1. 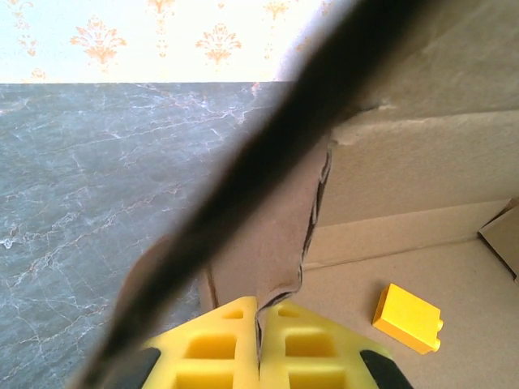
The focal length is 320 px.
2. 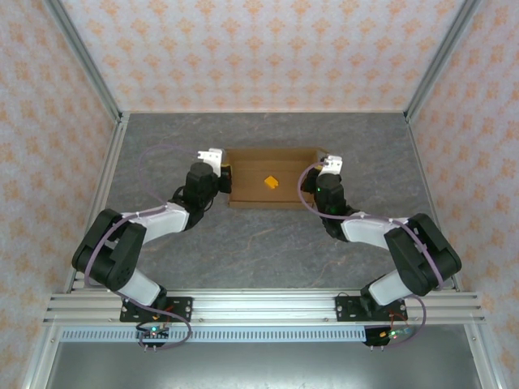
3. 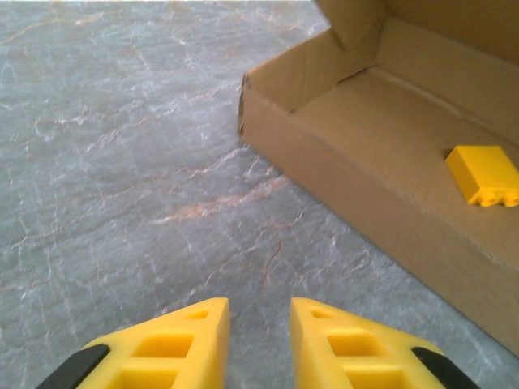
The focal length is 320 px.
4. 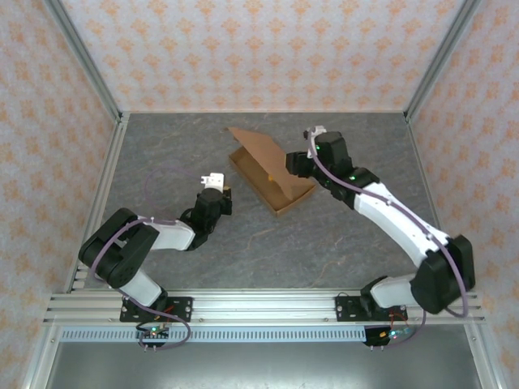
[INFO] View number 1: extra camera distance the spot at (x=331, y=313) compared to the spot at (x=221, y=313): 15 centimeters
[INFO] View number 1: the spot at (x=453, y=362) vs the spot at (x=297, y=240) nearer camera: the spot at (x=297, y=240)
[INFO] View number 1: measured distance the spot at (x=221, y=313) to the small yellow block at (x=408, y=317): 19 centimeters
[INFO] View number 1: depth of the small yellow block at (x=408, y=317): 22 centimeters
